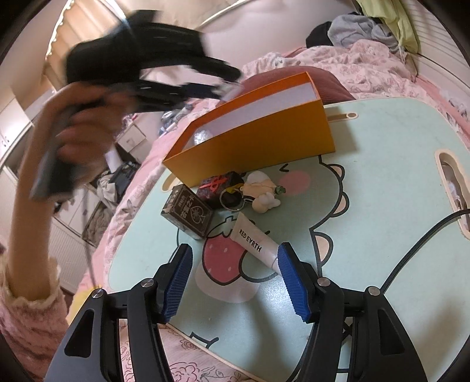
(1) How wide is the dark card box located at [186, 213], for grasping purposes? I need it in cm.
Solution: About 4.1 centimeters across.
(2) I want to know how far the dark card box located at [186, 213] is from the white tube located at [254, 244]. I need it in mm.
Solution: Around 83 millimeters, point to point.
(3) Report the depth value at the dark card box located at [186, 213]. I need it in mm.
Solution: Somewhere near 192 millimeters.
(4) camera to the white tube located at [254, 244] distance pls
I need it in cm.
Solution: Maybe 15.1 centimeters.
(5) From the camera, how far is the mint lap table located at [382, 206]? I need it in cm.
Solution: Around 11.4 centimeters.
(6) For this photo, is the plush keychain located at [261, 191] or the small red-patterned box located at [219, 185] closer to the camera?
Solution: The plush keychain, by the look of it.
